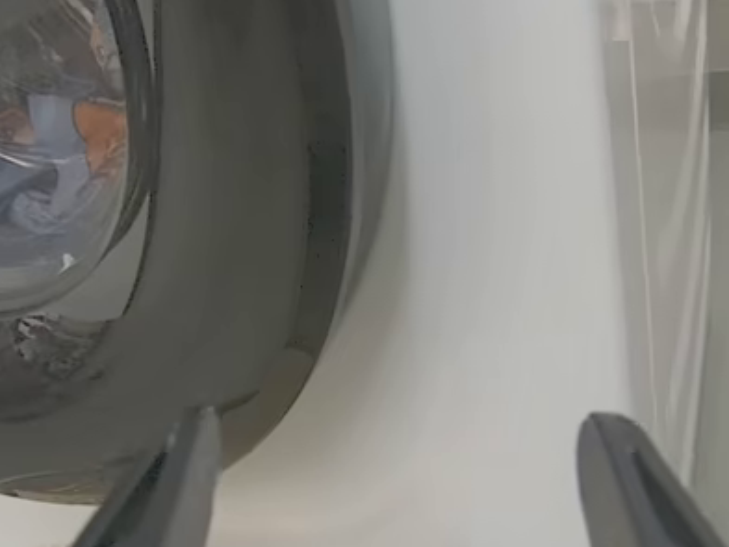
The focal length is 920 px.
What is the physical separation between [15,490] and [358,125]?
0.933 feet

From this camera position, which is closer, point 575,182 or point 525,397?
point 575,182

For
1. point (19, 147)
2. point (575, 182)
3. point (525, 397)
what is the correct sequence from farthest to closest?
point (19, 147) > point (525, 397) > point (575, 182)

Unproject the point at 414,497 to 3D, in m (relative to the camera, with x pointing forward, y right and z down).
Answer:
(0.390, 0.022, 0.098)

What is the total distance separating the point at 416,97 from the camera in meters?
0.282

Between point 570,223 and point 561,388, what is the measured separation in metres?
0.070

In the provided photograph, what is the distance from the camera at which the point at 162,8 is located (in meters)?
0.248

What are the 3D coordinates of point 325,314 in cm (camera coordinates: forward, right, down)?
(28.9, -1.2, 1.3)

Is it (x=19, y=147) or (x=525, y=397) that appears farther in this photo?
(x=19, y=147)

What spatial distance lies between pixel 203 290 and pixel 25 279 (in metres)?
0.146

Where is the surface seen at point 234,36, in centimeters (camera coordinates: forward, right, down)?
(24.1, -3.4, -6.3)

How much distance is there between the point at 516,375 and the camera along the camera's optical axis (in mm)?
328

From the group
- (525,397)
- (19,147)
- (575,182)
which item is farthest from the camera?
(19,147)

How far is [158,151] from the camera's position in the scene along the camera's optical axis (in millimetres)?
284

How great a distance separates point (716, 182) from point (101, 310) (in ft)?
2.273

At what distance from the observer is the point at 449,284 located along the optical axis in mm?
316

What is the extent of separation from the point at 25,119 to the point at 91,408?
162 millimetres

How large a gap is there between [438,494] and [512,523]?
33 millimetres

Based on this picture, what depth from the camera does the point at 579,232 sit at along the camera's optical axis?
0.285 metres

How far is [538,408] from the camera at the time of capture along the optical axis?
0.334m

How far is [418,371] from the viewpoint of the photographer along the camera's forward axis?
1.135ft

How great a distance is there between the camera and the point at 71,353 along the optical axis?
0.372m
